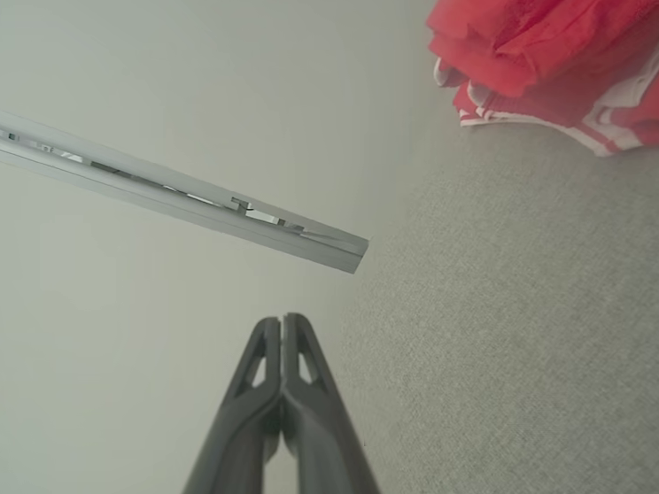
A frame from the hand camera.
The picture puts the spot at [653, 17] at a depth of 8 inches.
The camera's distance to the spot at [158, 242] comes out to 29 inches.
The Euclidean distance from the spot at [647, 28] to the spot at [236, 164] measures 24 inches.
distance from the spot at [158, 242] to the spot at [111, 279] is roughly 5 inches
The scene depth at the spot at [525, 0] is 8 inches.
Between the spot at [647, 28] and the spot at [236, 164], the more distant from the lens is the spot at [236, 164].
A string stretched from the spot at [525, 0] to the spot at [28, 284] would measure 33 inches.
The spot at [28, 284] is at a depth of 29 inches.
